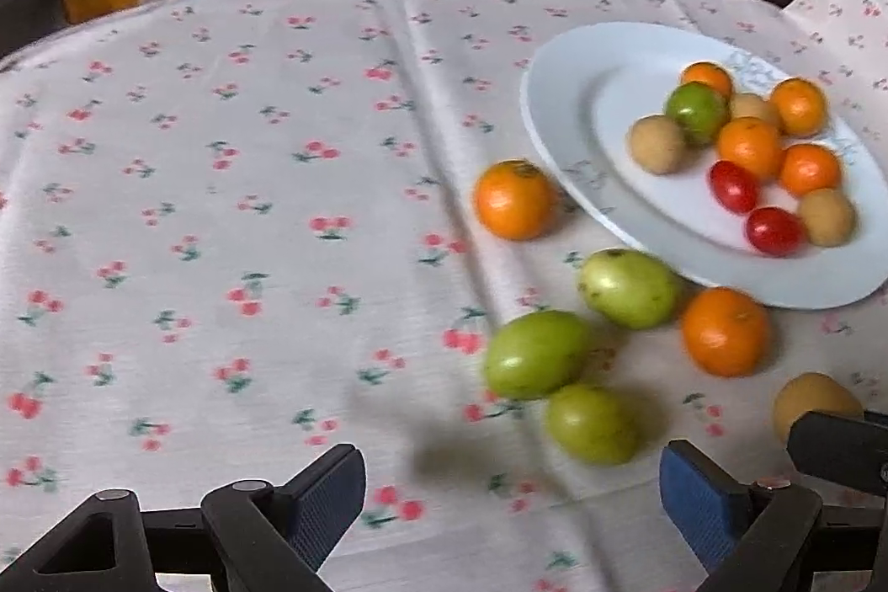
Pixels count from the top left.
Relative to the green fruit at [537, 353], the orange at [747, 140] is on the right in the image.
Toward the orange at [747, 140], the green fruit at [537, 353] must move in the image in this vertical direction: up.
